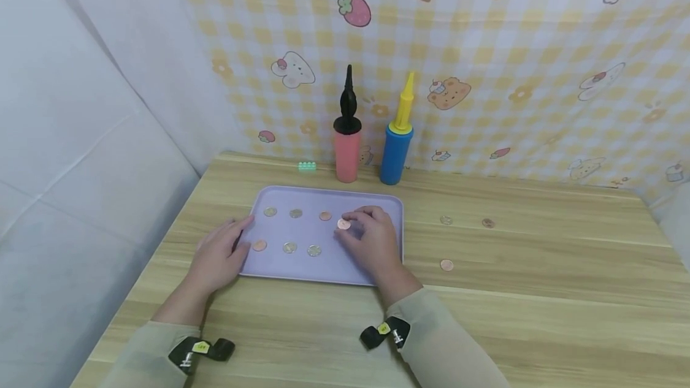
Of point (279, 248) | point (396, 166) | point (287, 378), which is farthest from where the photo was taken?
point (396, 166)

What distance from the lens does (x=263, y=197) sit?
24.01 inches

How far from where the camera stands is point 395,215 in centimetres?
57.8

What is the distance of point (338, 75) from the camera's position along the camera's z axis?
0.488 metres

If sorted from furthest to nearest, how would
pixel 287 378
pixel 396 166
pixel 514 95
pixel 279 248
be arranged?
pixel 396 166
pixel 279 248
pixel 514 95
pixel 287 378

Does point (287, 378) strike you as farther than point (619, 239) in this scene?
No

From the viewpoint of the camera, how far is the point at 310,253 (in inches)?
20.95

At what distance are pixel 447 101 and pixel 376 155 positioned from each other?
21.1 centimetres

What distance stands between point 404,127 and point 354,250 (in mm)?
261

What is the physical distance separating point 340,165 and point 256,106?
0.208 m

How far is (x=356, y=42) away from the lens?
0.427 metres

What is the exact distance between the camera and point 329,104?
542 mm

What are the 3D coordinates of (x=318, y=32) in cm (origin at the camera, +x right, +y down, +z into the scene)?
(-3.9, -26.2, 42.9)

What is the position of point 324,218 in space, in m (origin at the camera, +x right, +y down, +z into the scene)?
(-0.041, 0.056, 0.585)

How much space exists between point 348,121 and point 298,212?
0.737 ft

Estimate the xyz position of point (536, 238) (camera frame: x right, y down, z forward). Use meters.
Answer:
(0.391, 0.102, 0.554)

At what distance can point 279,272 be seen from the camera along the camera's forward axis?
51.2 cm

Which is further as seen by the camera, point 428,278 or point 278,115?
point 278,115

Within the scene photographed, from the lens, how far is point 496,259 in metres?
0.522

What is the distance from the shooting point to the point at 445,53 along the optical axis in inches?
15.87

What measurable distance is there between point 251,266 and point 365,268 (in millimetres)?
207

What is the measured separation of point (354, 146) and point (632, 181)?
0.662 metres

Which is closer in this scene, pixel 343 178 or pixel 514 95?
pixel 514 95
